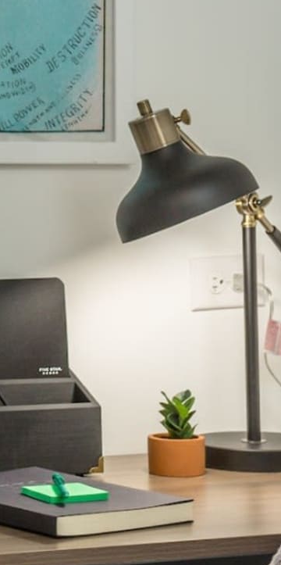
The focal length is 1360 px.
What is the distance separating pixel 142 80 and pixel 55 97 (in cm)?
14

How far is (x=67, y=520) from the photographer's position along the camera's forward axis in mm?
1445

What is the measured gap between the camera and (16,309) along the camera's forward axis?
1940 mm

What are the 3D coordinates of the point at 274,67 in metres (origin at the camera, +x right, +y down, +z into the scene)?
(0.21, -0.34, 2.14)

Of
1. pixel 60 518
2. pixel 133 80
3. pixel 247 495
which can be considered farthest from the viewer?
pixel 133 80

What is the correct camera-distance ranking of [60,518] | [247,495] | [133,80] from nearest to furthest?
[60,518]
[247,495]
[133,80]

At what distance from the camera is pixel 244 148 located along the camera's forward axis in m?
2.13

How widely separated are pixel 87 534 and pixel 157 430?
633mm

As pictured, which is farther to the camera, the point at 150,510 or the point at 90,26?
the point at 90,26

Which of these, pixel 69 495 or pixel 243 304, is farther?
pixel 243 304

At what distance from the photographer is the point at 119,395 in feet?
6.81

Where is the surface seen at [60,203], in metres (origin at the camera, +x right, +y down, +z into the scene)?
(-0.12, -0.12, 2.03)

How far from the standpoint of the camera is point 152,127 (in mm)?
1815

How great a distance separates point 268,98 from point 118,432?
57 cm

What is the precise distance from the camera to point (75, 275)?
6.71 ft

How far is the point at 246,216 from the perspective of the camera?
1.96 m

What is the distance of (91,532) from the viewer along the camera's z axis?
146 centimetres

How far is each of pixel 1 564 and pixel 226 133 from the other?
939 mm

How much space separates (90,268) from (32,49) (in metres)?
0.34

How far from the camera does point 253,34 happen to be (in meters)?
2.12

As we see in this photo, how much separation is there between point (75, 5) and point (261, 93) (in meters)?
0.33

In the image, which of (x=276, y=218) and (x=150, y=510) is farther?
(x=276, y=218)

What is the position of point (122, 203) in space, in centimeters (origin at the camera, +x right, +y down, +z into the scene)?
(-2, -11, 183)
